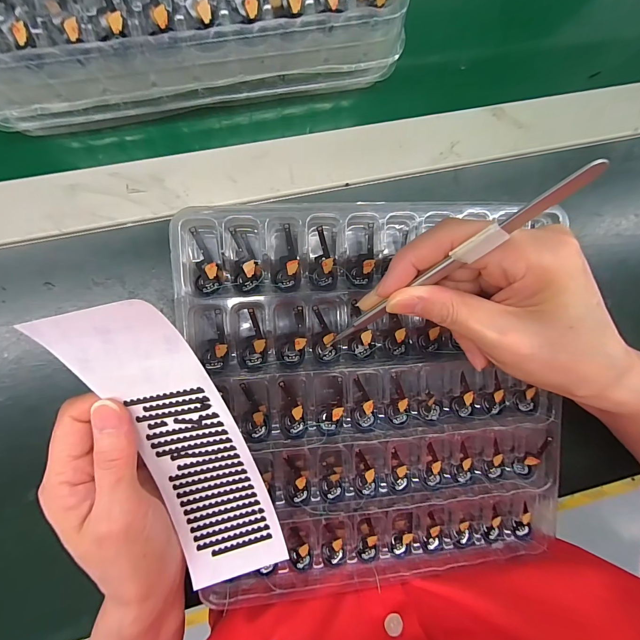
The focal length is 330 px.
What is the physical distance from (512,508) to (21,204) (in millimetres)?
410

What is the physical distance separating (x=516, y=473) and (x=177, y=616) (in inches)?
10.49

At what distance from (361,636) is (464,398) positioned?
0.165 m

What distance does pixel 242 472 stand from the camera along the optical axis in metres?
0.198

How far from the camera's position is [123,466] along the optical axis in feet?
0.561

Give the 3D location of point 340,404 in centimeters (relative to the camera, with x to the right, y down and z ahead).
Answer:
(1.4, 5.6, 22.2)

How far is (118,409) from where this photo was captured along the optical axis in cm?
17.2

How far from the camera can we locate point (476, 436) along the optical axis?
24.0 cm

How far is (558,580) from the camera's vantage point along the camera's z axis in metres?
0.211

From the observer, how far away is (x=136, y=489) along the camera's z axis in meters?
0.175

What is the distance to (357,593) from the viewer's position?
0.232 metres

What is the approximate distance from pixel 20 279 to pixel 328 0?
0.869 ft

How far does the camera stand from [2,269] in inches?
8.94

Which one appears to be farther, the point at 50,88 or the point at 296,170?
the point at 296,170

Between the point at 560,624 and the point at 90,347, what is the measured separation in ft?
0.946

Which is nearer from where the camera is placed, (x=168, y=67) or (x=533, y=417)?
(x=168, y=67)

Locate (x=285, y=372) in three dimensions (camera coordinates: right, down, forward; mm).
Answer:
(-22, 34, 218)

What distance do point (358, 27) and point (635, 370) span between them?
238 millimetres

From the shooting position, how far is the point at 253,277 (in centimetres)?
21.1

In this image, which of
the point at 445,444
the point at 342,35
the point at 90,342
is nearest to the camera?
the point at 90,342

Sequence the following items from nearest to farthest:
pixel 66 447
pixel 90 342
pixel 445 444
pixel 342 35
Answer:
pixel 90 342 → pixel 66 447 → pixel 342 35 → pixel 445 444

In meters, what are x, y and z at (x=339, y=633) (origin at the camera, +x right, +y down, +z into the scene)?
(0.013, 0.200, 0.211)

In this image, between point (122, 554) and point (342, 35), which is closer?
point (122, 554)
